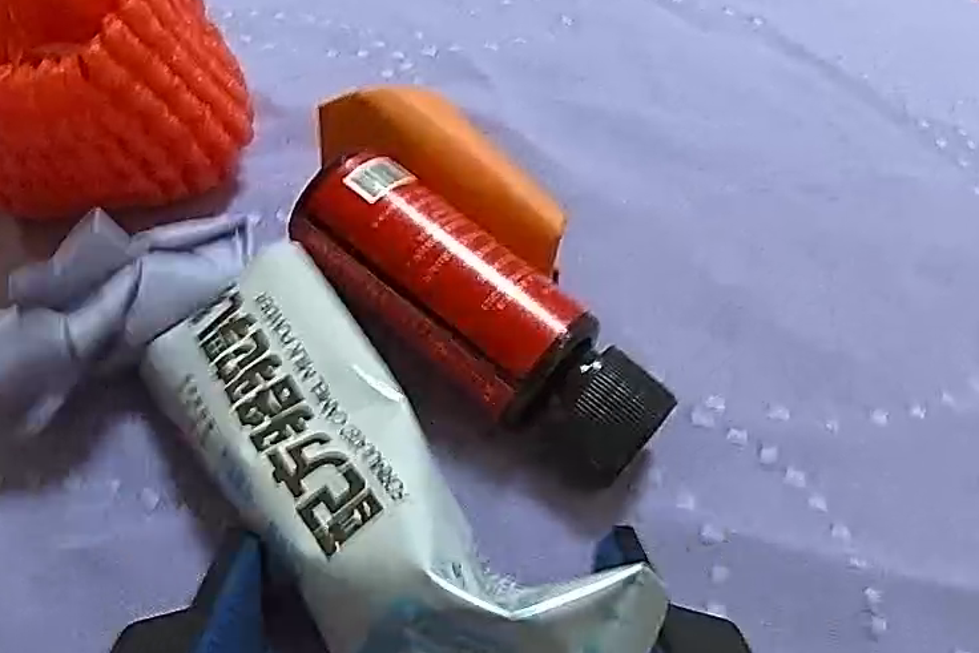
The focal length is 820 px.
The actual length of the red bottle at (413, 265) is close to 7.0 centimeters.
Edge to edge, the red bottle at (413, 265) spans 2.1 centimeters.
